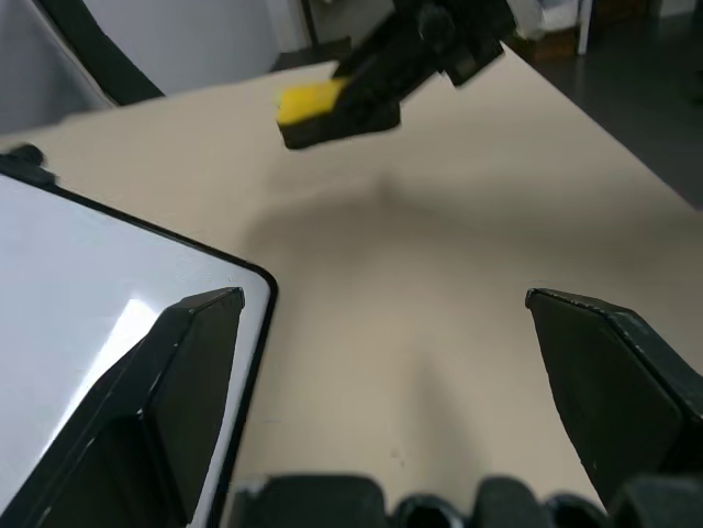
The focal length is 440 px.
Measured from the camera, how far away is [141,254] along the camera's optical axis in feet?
0.584

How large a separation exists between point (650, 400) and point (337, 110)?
0.188 m

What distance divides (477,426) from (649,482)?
10.3 centimetres

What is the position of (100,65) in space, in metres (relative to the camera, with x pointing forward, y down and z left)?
(0.734, -0.349, 0.432)

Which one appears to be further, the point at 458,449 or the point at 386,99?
the point at 386,99

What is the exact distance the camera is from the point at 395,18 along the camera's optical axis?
21.7cm

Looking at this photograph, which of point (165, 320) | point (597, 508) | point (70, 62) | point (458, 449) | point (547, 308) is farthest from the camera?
point (70, 62)

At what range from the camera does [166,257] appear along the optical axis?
18.2cm

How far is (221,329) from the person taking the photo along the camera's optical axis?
8.8 cm

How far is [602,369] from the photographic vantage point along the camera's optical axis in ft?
0.242

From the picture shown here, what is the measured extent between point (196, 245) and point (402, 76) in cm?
12.1

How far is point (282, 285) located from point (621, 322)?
0.562 feet

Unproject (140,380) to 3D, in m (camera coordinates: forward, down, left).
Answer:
(0.062, 0.016, 0.030)

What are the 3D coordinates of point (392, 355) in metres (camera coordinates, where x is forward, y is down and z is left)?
(0.179, 0.037, -0.017)

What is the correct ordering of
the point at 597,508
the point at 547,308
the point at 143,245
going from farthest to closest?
the point at 143,245, the point at 547,308, the point at 597,508

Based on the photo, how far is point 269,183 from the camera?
307 millimetres

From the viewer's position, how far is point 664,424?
6.0cm

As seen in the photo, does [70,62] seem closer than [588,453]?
No

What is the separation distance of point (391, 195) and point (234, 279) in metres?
0.119

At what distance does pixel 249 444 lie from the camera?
0.158m

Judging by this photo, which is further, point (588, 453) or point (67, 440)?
point (588, 453)

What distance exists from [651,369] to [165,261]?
0.171m

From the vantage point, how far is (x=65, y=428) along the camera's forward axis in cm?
5.7
